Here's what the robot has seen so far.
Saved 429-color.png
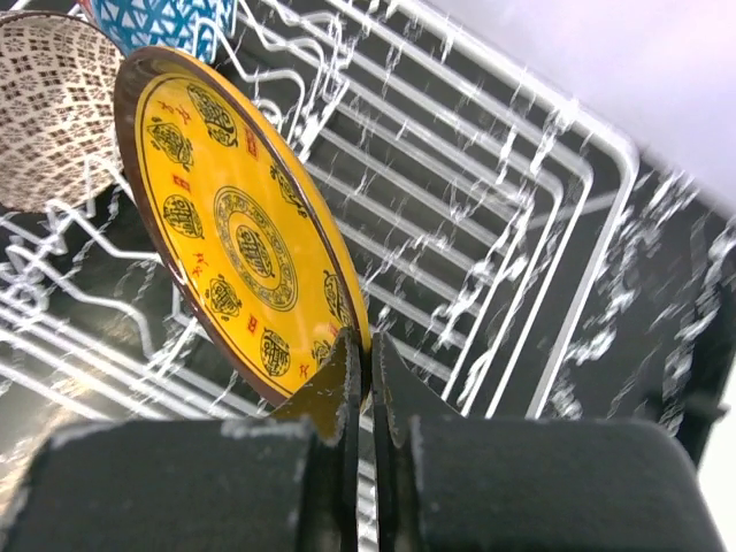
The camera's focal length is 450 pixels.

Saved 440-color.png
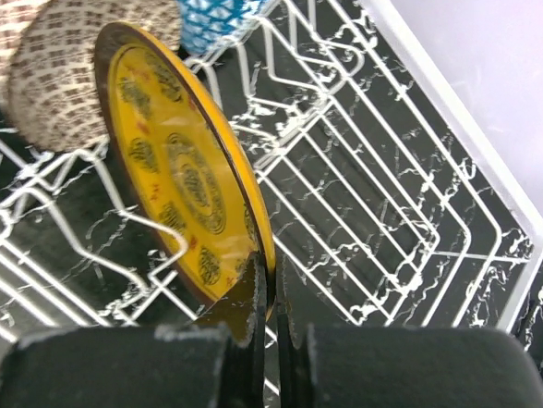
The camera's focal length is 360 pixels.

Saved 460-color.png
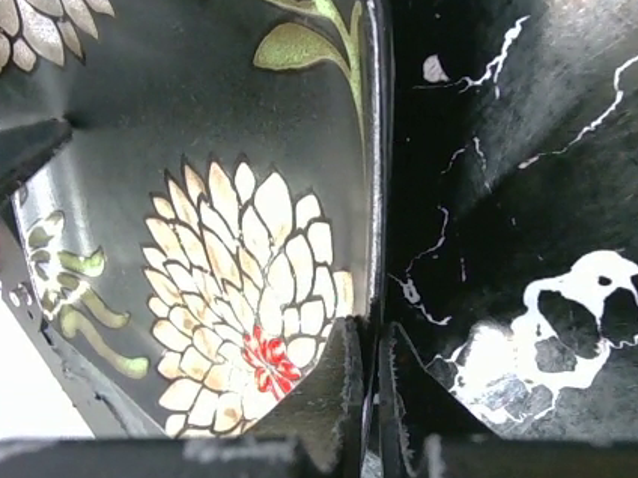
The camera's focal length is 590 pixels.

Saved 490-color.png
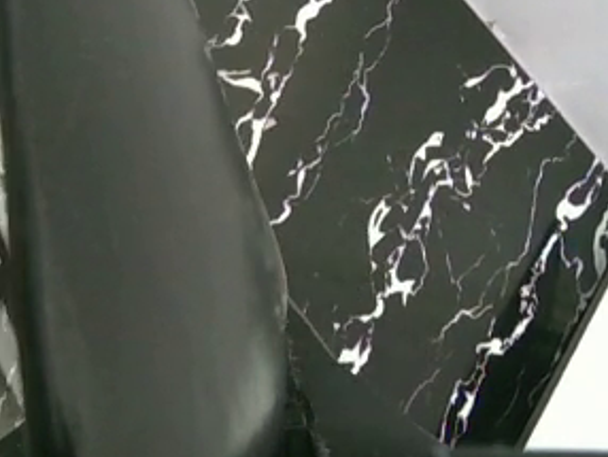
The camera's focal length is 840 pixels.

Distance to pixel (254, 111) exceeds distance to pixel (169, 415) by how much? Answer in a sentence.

The gap is 33.5 cm.

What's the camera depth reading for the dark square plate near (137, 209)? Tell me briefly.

Estimated at 7.1 cm.

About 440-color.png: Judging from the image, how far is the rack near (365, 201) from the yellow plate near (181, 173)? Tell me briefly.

Looks like 23.8 cm.

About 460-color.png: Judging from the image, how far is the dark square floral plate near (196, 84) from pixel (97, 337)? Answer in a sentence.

It comes to 12.9 cm.

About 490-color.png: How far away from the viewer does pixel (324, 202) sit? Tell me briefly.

Roughly 43.0 cm.

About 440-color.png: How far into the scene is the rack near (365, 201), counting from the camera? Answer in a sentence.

Its depth is about 38.1 cm.

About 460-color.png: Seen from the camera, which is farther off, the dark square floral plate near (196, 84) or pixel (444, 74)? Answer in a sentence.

It would be the dark square floral plate near (196, 84).

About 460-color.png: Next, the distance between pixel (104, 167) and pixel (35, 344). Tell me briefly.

~24.2 cm

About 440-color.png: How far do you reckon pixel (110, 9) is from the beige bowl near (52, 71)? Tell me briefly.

Roughly 5.4 cm.

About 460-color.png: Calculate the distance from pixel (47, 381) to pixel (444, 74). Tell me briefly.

Somewhere around 39.3 cm.

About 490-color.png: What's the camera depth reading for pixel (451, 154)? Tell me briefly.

About 47.8 cm.

